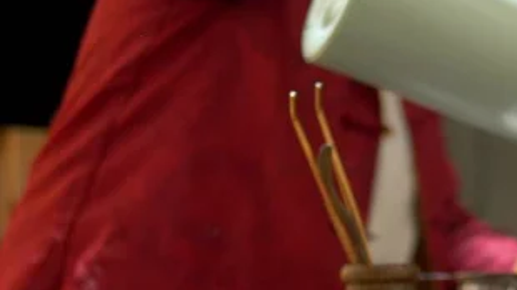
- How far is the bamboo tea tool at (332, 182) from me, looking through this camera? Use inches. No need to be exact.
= 51
